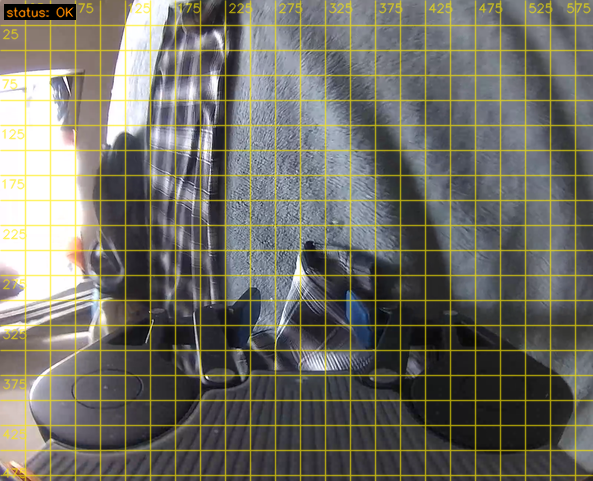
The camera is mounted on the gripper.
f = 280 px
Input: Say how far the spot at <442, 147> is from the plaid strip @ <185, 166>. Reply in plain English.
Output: 24.9cm
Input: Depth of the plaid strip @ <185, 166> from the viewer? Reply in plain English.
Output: Somewhere near 26.6cm.
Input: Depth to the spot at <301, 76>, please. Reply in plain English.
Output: Depth: 15.3cm.
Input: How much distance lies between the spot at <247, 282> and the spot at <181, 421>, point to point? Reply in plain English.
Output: It comes to 18.4cm.
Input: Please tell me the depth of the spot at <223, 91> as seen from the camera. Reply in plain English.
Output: Its depth is about 20.8cm.
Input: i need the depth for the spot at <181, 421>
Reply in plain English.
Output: Around 4.3cm.
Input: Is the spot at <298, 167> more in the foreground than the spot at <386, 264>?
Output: no
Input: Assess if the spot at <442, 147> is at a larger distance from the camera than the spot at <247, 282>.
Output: no
